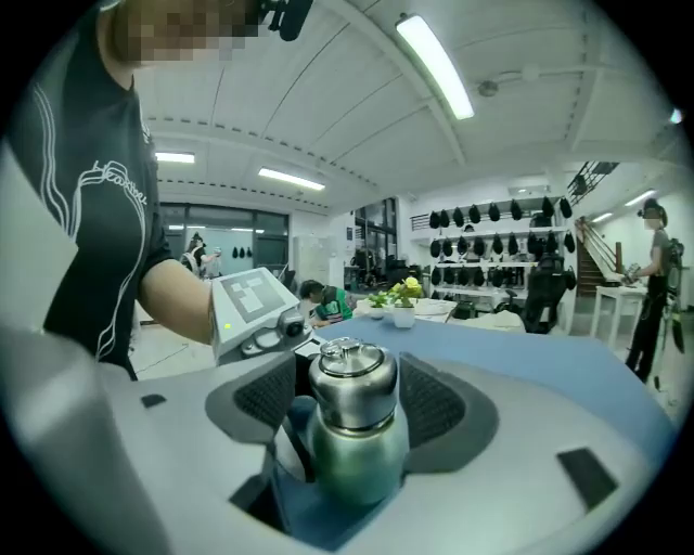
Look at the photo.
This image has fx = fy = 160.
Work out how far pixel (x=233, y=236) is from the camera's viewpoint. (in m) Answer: 3.50
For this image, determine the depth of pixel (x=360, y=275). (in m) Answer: 5.66
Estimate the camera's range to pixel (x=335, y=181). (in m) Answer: 3.16
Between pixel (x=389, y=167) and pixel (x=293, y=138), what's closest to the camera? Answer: pixel (x=293, y=138)
